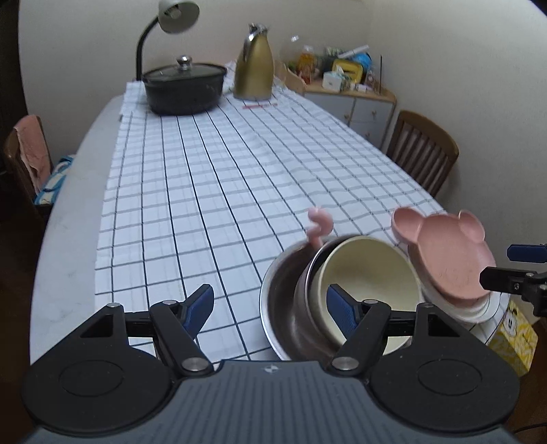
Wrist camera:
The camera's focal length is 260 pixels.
[request] Along the viewing direction, how far away is the steel bowl @ (280,307) in centimeters? A rough figure will do.
[reply] 23 cm
[request] Can you see whether the gold jug @ (254,63) or the pink handle @ (319,225) is farther from the camera?
[reply] the gold jug
[request] In this image, which is closer: the long table @ (68,273) or the point at (371,107)?
[reply] the long table @ (68,273)
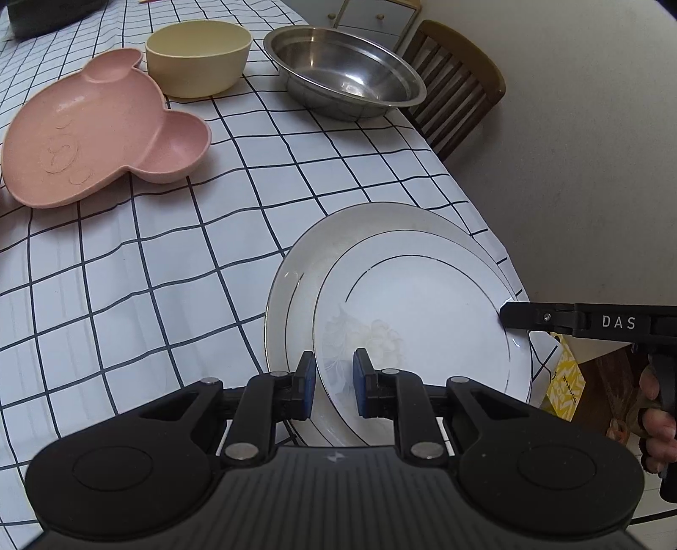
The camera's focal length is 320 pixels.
[request] Along the viewing direction, how far away is the small white plate @ (423,321) in centimeters? A rough figure will do.
[reply] 20 cm
[request] Can you see whether the checked tablecloth @ (169,253) or the steel basin @ (342,70) is farther from the camera?
[reply] the steel basin
[request] In this image, which is closer: the point at (419,188) or the larger white plate @ (295,270)?
[reply] the larger white plate @ (295,270)
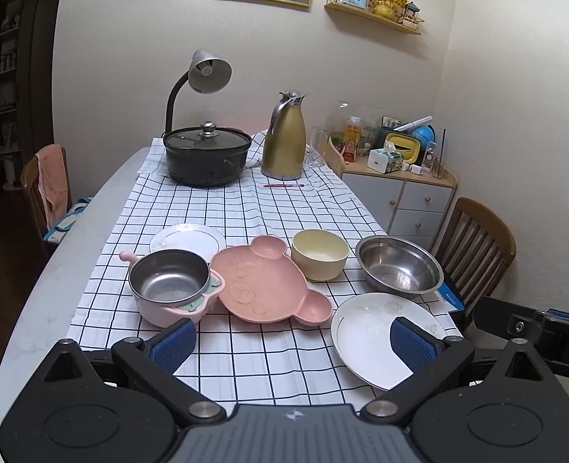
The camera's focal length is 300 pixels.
[request] Along the viewing direction, how far away is the pink-handled steel bowl @ (170,281) in centimeters? A rough figure will do.
[reply] 45 cm
[request] Can you see whether the pink bear-shaped plate @ (256,286) or the black lidded pot @ (208,156) is farther from the camera?
[reply] the black lidded pot
[request] In this image, which is closer: the small white plate @ (188,238) or the point at (205,101)?
[reply] the small white plate @ (188,238)
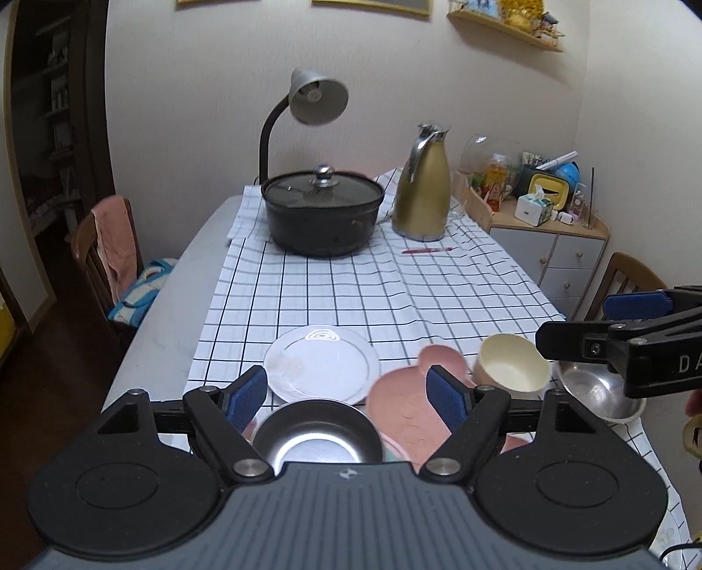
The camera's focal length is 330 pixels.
[request] Along the viewing direction, how far away is the small white plate @ (322,366) in centimeters? A rough figure will do.
[reply] 44 cm
[request] Can you see whether the big steel bowl @ (596,392) or the point at (362,76) is farther from the camera?
[reply] the point at (362,76)
[request] In this image, which is closer: the point at (547,121) or the cream bowl @ (511,366)?
[reply] the cream bowl @ (511,366)
